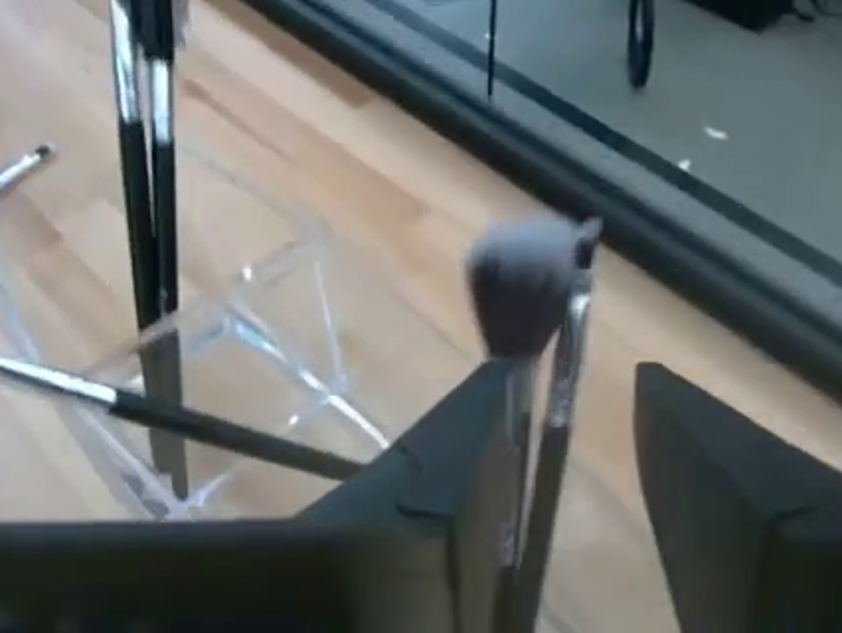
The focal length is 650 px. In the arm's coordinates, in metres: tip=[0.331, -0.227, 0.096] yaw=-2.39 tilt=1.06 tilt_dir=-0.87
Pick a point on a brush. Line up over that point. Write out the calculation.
Brush: at (530, 345)
Going straight down, the gripper lands at: (521, 579)
Offset right in the image ≈ -0.008 m
Offset up in the image ≈ 0.009 m
Image right, in the arm's axes = (cos(yaw), sin(yaw)) = (cos(-2.39), sin(-2.39)) = (-0.731, -0.683)
Image up, in the arm's axes = (-sin(yaw), cos(yaw)) = (0.683, -0.731)
Move = offset right * image right + offset up * image up = -0.008 * (-0.731, -0.683) + 0.009 * (0.683, -0.731) = (0.012, -0.001) m
New position = tip + move = (0.331, -0.227) + (0.012, -0.001) = (0.343, -0.228) m
Length of the move = sqrt(0.012^2 + (-0.001)^2) = 0.012 m
Lined up already (within 0.02 m)? 0.012 < 0.02, so yes
